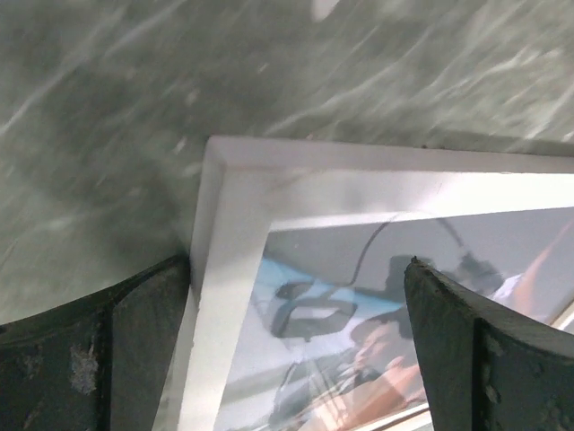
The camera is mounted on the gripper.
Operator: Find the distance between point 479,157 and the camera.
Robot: 0.185 meters
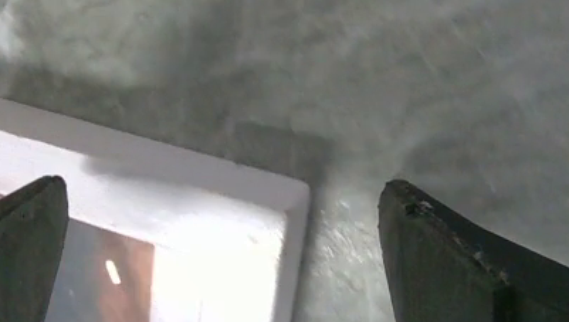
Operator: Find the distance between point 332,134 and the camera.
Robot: 0.156 meters
